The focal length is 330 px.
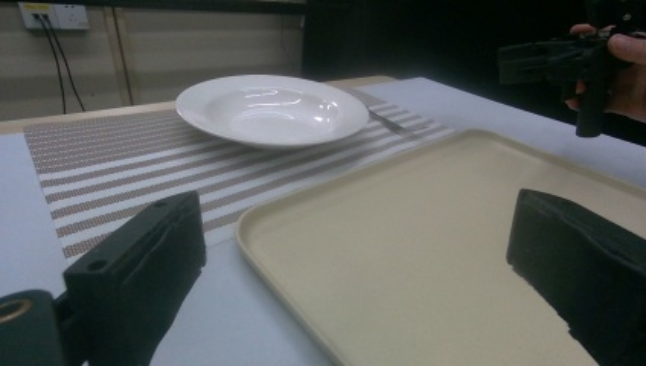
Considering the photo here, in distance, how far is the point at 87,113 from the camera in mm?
379

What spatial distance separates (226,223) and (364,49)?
1336 millimetres

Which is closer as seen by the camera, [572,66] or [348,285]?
[348,285]

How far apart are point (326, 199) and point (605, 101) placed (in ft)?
1.073

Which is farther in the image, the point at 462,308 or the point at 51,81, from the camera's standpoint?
the point at 51,81

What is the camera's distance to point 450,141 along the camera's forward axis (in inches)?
16.09

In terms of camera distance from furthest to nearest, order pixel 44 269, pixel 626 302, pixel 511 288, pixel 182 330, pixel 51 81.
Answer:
pixel 51 81 > pixel 511 288 > pixel 44 269 > pixel 182 330 > pixel 626 302

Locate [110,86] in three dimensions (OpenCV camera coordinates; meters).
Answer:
(-0.839, -0.383, 1.294)

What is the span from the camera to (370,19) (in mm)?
1379

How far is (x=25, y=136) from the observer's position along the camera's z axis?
0.321 m

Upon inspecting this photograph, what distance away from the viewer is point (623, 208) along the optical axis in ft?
1.057

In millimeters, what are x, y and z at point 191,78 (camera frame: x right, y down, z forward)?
(-604, -479, 1508)

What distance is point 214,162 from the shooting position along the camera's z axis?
320 mm

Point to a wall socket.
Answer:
(54, 16)

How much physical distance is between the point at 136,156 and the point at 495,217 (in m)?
0.335

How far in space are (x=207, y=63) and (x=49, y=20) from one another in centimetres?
58.1

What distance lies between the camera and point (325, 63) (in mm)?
1582

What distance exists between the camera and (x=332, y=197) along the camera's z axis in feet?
0.939
